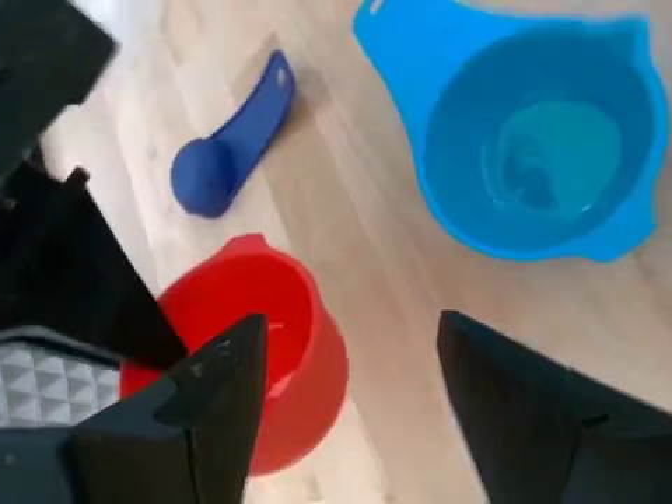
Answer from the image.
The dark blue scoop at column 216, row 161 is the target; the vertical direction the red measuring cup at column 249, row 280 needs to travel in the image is up.
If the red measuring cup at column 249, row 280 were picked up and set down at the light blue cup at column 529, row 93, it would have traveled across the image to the right.
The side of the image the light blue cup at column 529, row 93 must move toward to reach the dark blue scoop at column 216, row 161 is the left.
